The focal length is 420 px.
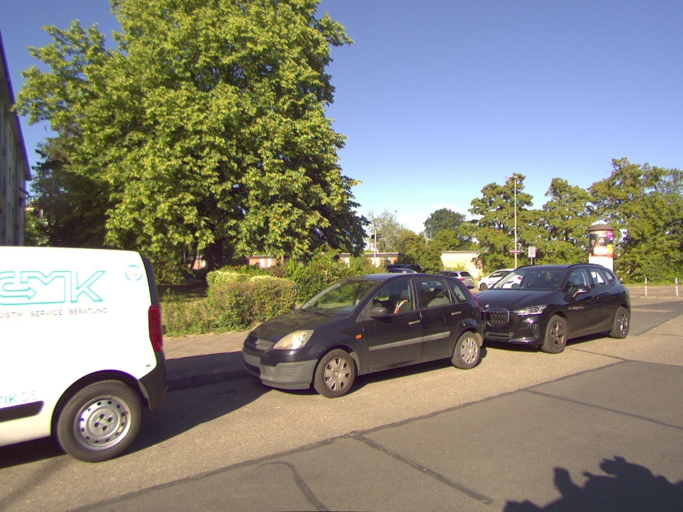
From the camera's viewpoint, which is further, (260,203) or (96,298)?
(260,203)

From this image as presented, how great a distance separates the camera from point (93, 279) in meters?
3.37

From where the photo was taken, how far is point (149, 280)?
3.67 meters

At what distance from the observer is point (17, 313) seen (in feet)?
9.98

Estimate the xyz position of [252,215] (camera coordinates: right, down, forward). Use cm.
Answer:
(-315, -137, 1456)

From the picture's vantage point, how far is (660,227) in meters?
36.6

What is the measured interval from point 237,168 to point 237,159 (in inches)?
98.4

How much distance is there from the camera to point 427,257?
1633 inches

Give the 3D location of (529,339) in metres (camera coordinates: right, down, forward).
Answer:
(3.56, 1.53, 8.13)

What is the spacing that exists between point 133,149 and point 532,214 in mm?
34270

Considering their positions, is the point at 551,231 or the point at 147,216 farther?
the point at 551,231

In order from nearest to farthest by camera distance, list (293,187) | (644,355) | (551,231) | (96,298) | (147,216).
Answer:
(96,298) → (644,355) → (147,216) → (293,187) → (551,231)

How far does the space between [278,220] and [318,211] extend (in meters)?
2.05

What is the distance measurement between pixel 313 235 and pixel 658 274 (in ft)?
102

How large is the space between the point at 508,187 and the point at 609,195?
8.19m

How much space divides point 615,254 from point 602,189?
5.31 m

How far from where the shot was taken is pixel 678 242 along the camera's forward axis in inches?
1470

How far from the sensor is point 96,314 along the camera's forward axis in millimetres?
3351

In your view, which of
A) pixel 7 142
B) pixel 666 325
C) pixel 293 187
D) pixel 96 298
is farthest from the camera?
pixel 7 142

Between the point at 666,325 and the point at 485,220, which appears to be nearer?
the point at 666,325

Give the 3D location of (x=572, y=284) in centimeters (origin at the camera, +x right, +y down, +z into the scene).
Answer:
(436, 52, 815)

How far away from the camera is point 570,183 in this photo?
1438 inches

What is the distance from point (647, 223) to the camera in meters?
34.9
